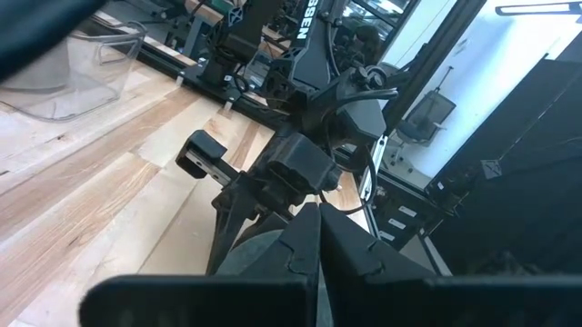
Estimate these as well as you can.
Question: Estimate how far from the lens the point at <92, 205> is.
Answer: Approximately 26.2 cm.

Question: In this picture, how far from the camera is the point at <534, 29>?
Answer: Approximately 304.1 cm.

Question: whether the point at <556, 154> is farther from the viewer than the point at <265, 113>
(yes/no)
Answer: Yes.

Question: Please determine how far apart the point at <556, 154> and the point at <124, 244> are.
Answer: Approximately 249.2 cm.

Question: Report the depth value at the point at <408, 140>.
Answer: Approximately 401.4 cm.

Question: hey which is further back, the point at <124, 244> or the point at <337, 218>
Answer: The point at <124, 244>.

